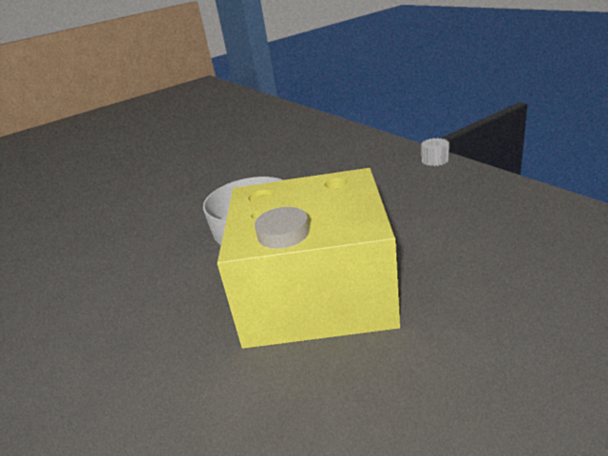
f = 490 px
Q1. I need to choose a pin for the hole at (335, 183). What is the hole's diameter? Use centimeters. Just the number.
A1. 1.7

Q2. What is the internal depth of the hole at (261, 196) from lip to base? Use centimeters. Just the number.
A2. 0.4

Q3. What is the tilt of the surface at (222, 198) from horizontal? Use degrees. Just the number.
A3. 87

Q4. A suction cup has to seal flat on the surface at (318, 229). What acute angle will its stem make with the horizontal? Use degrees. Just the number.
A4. 90

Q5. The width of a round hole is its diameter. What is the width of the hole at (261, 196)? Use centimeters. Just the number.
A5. 1.9

